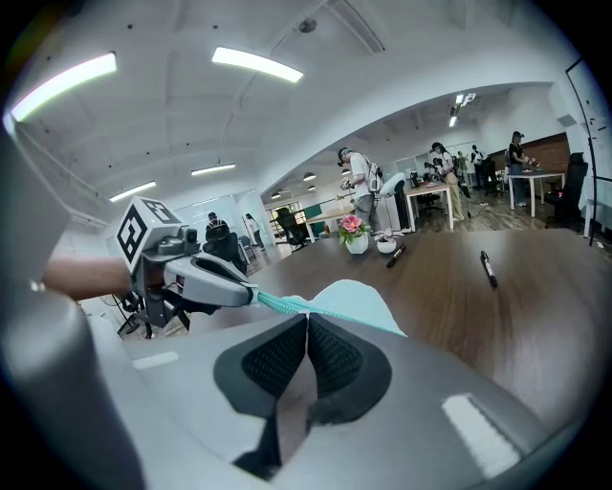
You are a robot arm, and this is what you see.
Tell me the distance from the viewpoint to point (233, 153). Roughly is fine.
4.0 m

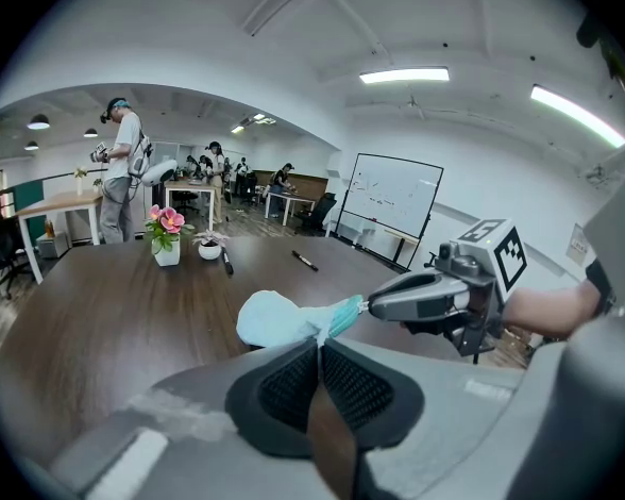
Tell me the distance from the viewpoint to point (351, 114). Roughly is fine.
3.0 m

